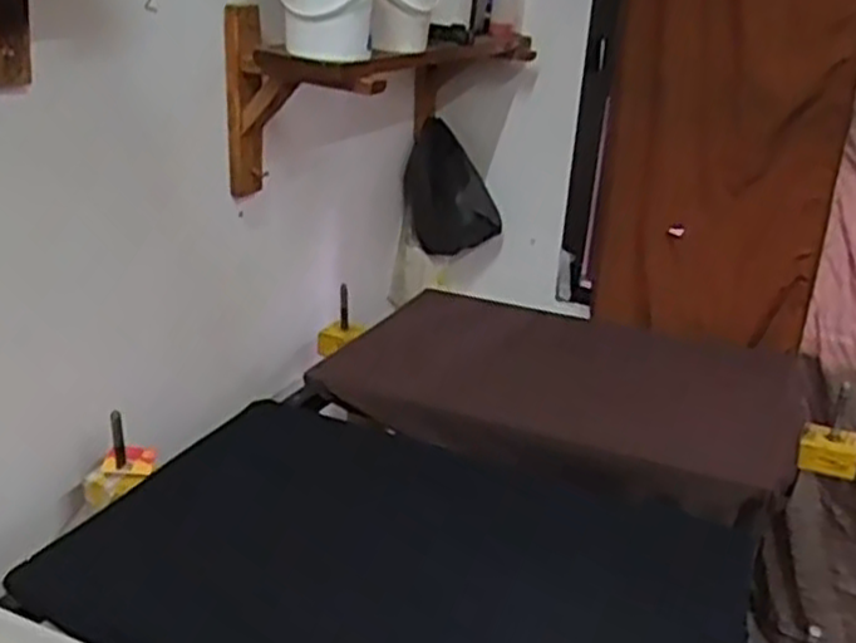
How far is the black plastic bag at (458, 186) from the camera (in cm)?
160.8
